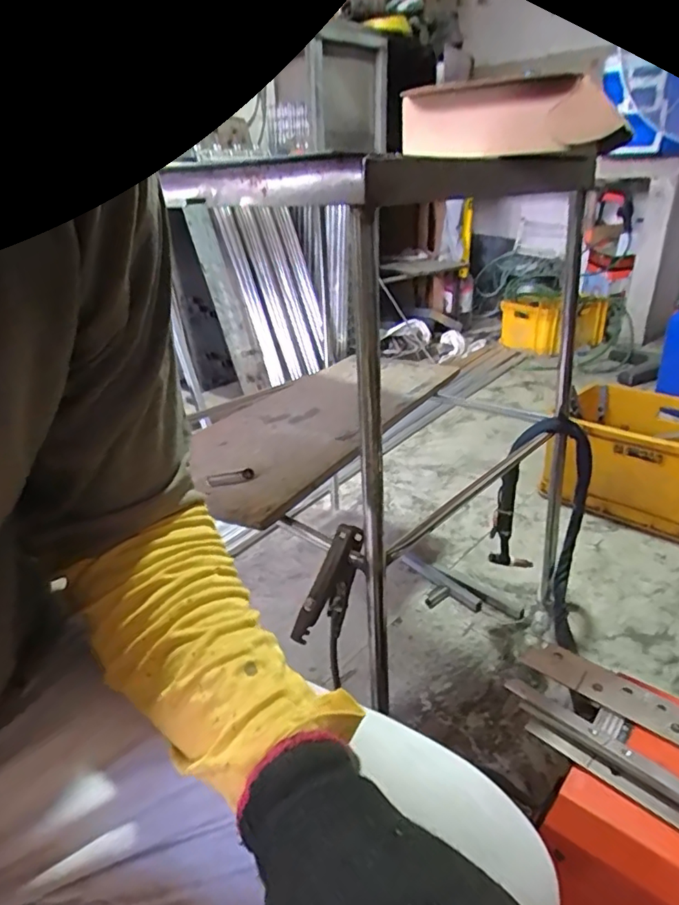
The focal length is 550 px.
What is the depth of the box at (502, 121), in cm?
61.6
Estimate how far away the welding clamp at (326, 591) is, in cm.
69.5
